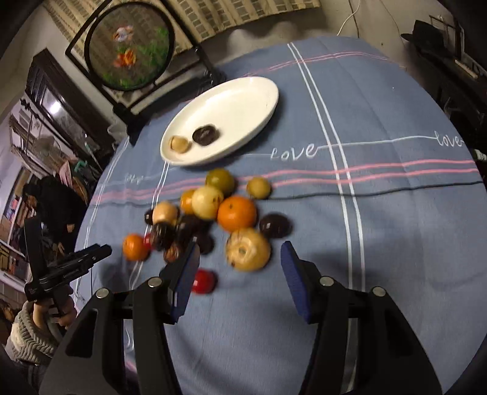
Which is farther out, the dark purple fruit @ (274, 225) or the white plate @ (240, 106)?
white plate
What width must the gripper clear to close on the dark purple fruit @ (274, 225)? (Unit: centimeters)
3.4
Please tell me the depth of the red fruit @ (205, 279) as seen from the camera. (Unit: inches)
7.4
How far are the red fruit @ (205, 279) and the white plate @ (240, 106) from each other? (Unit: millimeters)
319
